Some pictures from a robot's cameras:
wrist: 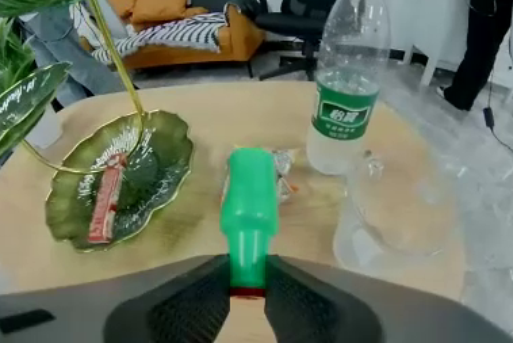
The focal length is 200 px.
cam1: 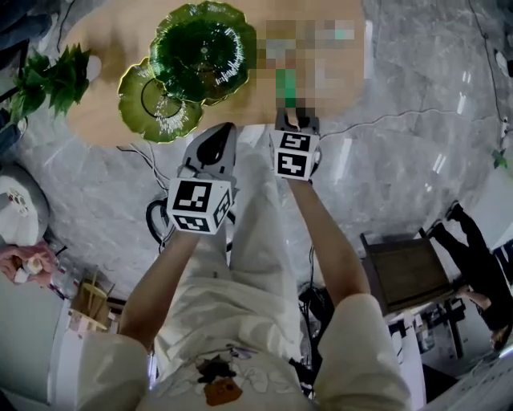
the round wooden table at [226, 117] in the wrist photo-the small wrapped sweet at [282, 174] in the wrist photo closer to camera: The small wrapped sweet
